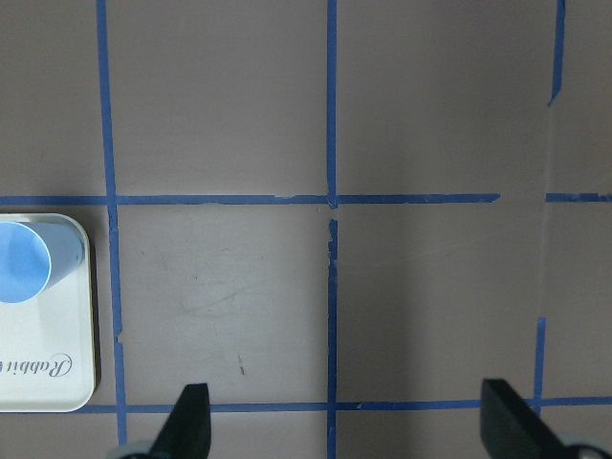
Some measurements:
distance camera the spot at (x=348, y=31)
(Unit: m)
Somewhere near 0.466 m.
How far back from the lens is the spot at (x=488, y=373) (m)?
Depth: 0.513 m.
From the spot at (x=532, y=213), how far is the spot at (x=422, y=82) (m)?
It comes to 0.190 m.
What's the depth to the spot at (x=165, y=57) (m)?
Looks like 0.465 m.
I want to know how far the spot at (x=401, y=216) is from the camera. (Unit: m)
0.490 m from the camera.
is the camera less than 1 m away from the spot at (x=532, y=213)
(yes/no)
yes
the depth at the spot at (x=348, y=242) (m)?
About 0.492 m.
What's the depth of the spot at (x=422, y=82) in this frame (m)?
About 0.474 m.
